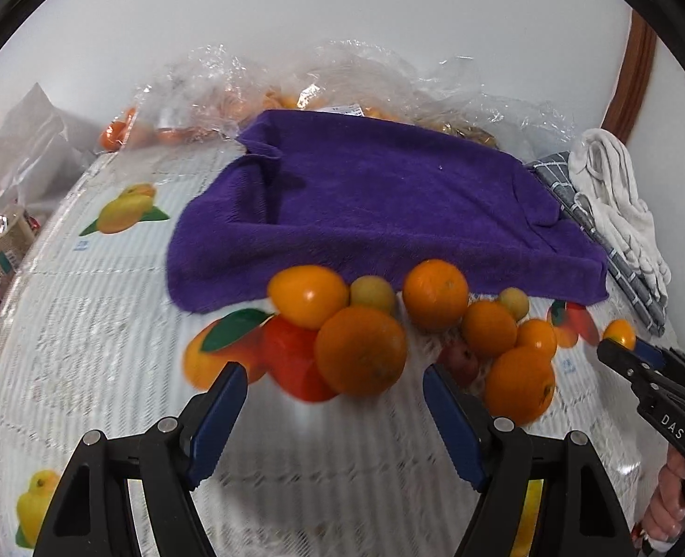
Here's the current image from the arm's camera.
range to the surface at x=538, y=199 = 276 mm
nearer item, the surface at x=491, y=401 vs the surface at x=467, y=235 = the surface at x=491, y=401
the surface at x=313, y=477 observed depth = 101 mm
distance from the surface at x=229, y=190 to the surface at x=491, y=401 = 184 mm
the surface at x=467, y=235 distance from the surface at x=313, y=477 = 208 mm
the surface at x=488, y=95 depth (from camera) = 309 mm
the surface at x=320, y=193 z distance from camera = 222 mm
